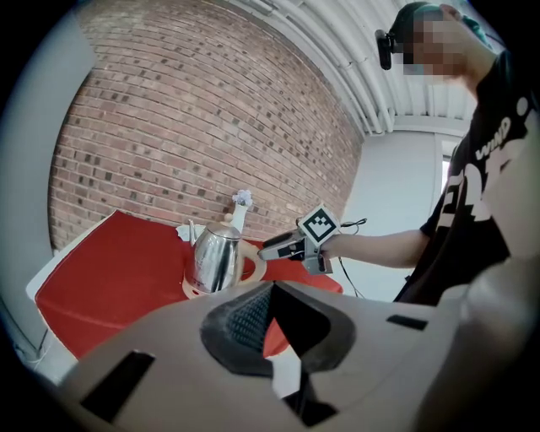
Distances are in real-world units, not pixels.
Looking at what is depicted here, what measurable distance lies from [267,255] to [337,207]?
152.8 cm

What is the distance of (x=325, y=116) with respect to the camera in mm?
1023

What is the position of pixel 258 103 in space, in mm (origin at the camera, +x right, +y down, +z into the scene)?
(-80, -756, 688)

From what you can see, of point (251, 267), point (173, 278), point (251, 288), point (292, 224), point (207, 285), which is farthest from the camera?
point (292, 224)

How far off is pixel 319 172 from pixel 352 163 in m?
0.750

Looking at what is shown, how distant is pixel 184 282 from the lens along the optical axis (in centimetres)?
29.9

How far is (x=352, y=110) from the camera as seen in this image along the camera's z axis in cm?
122.6

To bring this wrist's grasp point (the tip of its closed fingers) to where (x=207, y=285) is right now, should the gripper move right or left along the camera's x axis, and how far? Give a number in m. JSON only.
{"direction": "left", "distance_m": 0.166}

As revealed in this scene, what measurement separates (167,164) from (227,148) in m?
0.351

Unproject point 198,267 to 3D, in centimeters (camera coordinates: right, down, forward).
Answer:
(-17.8, 12.7, 27.9)

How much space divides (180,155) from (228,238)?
0.598 m

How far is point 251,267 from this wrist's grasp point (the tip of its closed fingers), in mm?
504

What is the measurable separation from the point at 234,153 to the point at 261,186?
0.286m

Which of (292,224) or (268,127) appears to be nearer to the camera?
(268,127)

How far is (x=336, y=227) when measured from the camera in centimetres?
24.2

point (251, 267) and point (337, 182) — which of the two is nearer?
point (251, 267)

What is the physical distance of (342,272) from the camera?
1.458 meters

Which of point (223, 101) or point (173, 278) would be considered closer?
point (173, 278)

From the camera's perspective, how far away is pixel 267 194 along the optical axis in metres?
0.929

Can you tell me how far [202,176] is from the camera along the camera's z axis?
2.166 feet

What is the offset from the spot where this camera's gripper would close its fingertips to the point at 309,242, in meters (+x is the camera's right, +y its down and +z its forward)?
(0.073, 0.003, 0.148)

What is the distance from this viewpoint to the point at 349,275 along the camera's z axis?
1.365 metres

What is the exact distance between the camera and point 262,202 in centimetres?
92.7

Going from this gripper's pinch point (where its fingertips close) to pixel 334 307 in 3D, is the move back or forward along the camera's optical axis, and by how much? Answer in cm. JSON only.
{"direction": "back", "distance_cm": 5.1}

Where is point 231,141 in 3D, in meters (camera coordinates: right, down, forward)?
(-0.235, -0.451, 0.687)

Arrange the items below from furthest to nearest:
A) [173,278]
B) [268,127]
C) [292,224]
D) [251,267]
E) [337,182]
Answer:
[337,182], [292,224], [268,127], [251,267], [173,278]

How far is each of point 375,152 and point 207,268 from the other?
2285 mm
